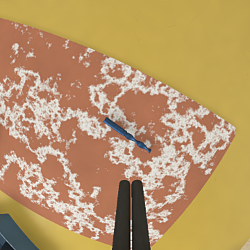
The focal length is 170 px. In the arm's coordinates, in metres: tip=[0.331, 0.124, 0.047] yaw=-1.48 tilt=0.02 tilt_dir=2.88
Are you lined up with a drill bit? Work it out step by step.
Drill bit: at (125, 133)
Going straight down, the gripper lands at: (131, 149)
Error right in the picture ~ -0.006 m
Error up in the picture ~ 0.021 m
Picture right, in the arm's axes = (cos(yaw), sin(yaw)) = (cos(-1.48), sin(-1.48)) = (0.091, -0.996)
Picture up, in the arm's axes = (-sin(yaw), cos(yaw)) = (0.996, 0.091)
Move = error right * picture right + error up * picture up = -0.006 * (0.091, -0.996) + 0.021 * (0.996, 0.091) = (0.020, 0.008) m
Target = tip + move = (0.331, 0.124) + (0.020, 0.008) = (0.351, 0.132) m
Length of the move = sqrt(0.020**2 + 0.008**2) = 0.022 m
Lined up (within 0.02 m)? 0.022 >= 0.02, so no
